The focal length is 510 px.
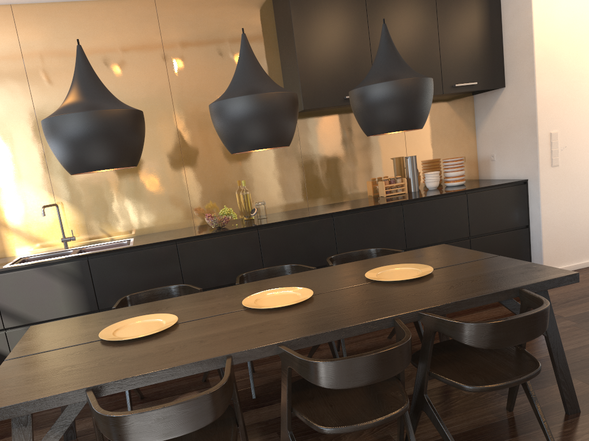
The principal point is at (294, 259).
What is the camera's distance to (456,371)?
2.12 meters

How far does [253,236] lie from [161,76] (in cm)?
160

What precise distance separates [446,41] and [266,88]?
9.50ft

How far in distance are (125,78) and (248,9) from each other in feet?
3.95

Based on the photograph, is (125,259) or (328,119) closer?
(125,259)

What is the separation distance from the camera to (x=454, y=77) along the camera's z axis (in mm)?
4492

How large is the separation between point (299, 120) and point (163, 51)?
1.30 metres

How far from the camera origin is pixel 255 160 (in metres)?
4.58

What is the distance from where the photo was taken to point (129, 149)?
2098 mm

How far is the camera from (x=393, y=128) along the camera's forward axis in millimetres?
2415

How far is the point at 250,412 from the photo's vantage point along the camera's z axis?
285cm

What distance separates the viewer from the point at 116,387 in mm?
1785

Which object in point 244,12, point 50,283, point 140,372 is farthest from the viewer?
point 244,12

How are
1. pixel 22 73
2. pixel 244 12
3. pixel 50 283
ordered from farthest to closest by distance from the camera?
pixel 244 12 > pixel 22 73 > pixel 50 283

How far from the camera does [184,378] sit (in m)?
3.45

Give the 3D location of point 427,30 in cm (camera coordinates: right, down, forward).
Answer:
(114, -196, 436)

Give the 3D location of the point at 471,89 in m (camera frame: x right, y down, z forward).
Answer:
(1.58, -1.52, 4.56)

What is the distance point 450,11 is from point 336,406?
3.82m

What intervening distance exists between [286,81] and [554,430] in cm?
340

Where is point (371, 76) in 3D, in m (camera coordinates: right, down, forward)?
(0.37, -0.88, 2.43)

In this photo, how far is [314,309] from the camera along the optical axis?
229 cm

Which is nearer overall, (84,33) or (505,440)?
(505,440)

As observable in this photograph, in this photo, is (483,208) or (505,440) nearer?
(505,440)
